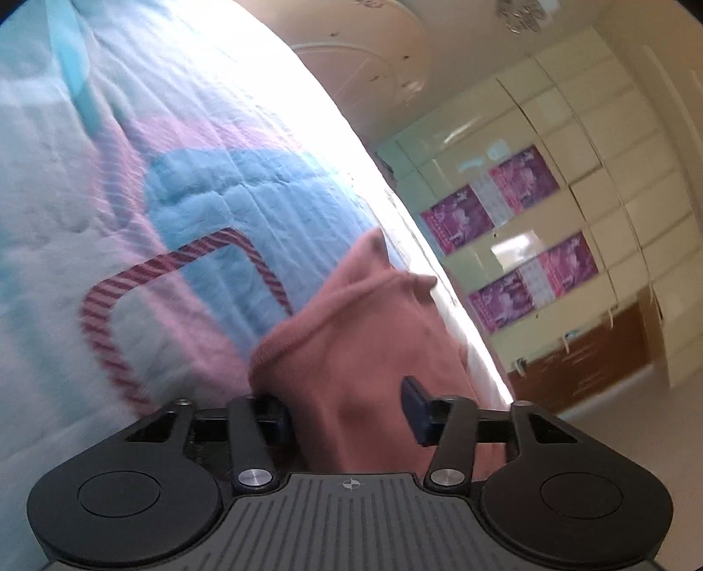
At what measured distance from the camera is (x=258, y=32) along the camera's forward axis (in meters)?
0.367

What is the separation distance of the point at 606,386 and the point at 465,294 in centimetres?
208.7

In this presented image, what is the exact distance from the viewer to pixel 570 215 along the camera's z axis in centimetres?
206.1

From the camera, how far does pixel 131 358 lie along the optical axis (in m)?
0.087

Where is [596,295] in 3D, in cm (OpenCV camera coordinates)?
(207.2, -11.9, 224.2)

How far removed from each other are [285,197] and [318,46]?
0.835 meters

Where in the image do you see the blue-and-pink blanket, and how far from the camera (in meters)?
(211, 189), 0.159 meters

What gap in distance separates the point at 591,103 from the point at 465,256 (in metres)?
1.661

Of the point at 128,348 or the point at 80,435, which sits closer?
the point at 80,435

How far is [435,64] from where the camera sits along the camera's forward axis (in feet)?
4.192

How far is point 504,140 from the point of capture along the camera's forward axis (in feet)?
6.573

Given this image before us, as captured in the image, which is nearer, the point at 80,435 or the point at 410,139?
the point at 80,435

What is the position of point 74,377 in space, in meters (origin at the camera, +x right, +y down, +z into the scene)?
(-0.077, 0.019, 0.067)

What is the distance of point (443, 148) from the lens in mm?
2166

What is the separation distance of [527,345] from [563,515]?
119.16 inches

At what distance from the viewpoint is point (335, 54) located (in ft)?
2.617

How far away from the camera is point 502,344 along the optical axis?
8.825 ft

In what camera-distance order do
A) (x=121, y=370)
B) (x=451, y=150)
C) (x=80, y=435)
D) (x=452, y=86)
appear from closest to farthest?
(x=80, y=435)
(x=121, y=370)
(x=452, y=86)
(x=451, y=150)
